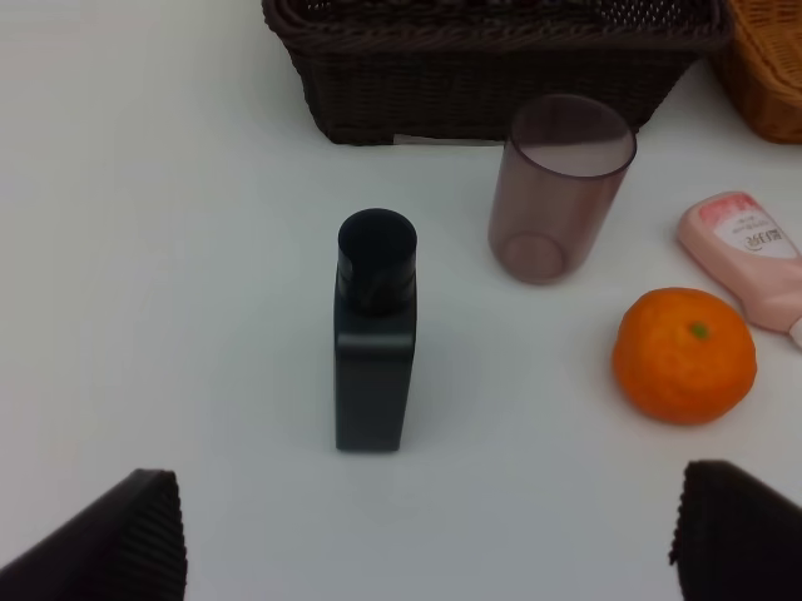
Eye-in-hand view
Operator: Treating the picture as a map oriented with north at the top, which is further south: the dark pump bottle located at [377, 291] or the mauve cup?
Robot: the dark pump bottle
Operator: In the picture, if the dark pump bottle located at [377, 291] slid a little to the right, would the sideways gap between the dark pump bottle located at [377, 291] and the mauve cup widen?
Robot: no
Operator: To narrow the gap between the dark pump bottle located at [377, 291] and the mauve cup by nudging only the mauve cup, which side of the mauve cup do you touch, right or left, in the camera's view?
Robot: right
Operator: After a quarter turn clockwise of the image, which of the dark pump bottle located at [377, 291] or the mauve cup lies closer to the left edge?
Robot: the dark pump bottle
